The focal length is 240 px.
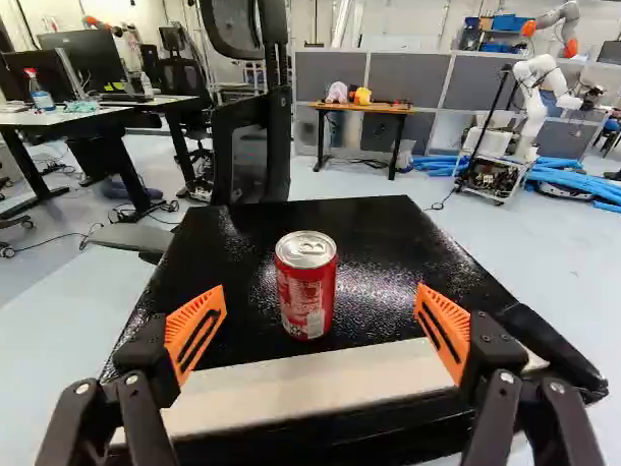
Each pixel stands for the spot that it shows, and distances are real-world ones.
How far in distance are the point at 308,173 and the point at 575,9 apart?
3176 mm

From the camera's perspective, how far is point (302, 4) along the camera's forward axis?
18.202 feet

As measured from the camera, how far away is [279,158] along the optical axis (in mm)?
684

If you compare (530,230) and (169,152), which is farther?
(169,152)

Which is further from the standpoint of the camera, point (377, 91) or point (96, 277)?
point (377, 91)

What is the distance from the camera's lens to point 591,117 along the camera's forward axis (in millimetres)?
2483

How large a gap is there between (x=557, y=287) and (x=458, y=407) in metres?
1.852

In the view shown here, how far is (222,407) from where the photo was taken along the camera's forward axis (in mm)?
200

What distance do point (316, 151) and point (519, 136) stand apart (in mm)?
2261

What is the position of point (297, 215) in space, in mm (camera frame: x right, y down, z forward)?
(-24, -34, 469)

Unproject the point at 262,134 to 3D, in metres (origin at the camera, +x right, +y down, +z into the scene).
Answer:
(-0.124, -0.254, 0.640)

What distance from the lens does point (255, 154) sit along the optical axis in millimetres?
639

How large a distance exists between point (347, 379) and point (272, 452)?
8.2 cm

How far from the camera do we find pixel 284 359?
23.6 centimetres

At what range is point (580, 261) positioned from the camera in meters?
1.619

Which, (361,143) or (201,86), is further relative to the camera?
(361,143)

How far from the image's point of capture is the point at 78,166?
3.014 m
